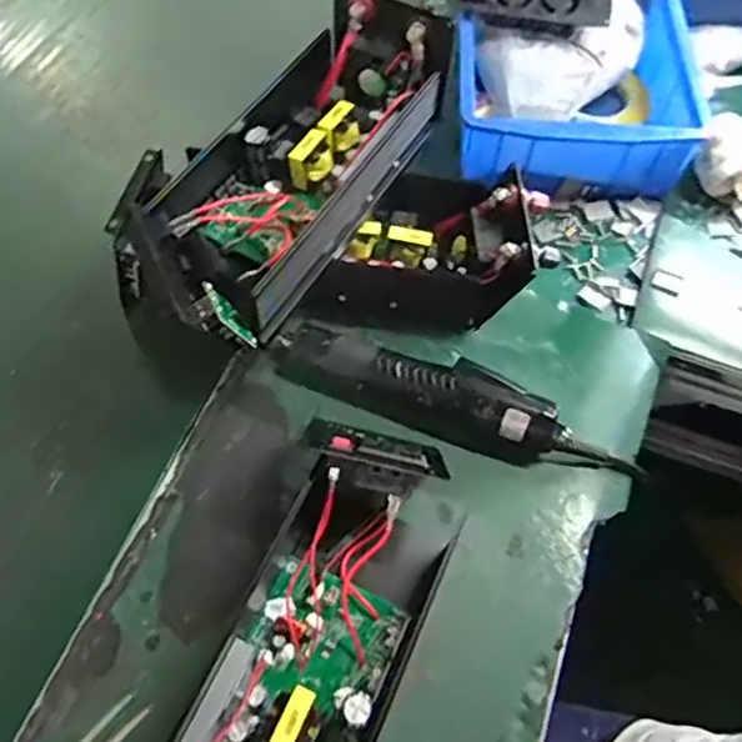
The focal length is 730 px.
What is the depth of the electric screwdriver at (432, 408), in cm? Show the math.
Opposite edges: (276, 337), (642, 471)
True size parallel to the image plane: about 28.4 cm
Apparent size = sqrt((642 - 276)^2 + (471 - 337)^2) = 390 px
Distance from the camera = focal length * true size / apparent size = 730 * 28.4 / 390 = 53.2 cm
